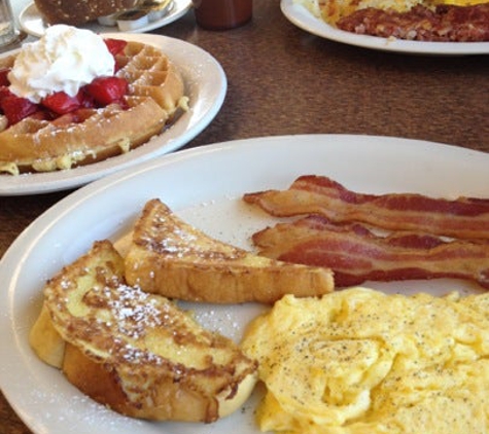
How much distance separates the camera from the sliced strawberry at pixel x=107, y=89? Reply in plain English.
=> Its depth is about 0.73 metres.
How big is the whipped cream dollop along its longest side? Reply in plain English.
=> Approximately 0.07 metres.
